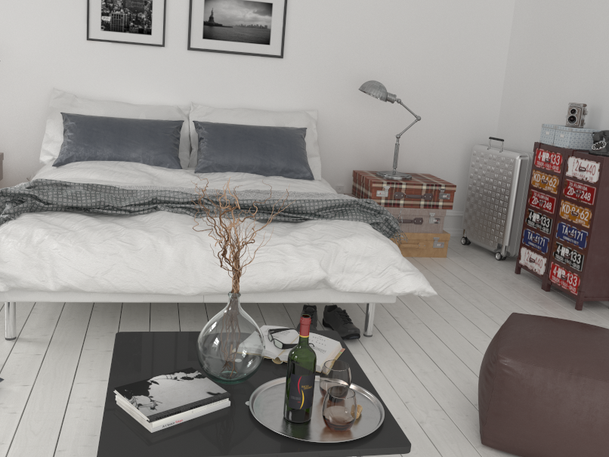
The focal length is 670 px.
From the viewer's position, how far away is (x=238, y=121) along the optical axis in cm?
484

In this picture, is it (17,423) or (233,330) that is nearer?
(233,330)

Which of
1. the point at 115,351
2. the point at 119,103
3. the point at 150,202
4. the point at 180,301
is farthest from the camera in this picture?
the point at 119,103

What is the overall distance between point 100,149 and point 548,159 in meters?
2.92

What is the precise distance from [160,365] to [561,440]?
1354mm

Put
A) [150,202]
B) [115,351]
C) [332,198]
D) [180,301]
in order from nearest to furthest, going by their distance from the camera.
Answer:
1. [115,351]
2. [180,301]
3. [150,202]
4. [332,198]

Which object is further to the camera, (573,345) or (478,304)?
(478,304)

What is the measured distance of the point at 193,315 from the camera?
3467 mm

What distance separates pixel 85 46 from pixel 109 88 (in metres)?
0.33

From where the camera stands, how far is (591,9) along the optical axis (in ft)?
14.5

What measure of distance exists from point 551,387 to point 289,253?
1280mm

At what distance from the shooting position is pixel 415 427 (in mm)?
2535

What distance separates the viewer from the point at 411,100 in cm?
541

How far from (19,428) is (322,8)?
12.5ft

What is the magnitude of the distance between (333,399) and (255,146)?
2993mm

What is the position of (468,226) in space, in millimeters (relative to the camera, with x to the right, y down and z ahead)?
(1323, -19, 5383)

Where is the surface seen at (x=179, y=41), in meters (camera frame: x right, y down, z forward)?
(-0.92, -1.38, 4.93)

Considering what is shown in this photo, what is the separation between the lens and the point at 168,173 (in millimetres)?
4316

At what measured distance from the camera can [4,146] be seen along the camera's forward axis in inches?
191

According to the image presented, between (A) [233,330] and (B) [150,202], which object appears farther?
(B) [150,202]

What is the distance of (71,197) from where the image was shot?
3.21 metres

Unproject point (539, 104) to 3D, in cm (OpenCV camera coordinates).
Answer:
(177, -93, 501)

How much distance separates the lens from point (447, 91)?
546cm
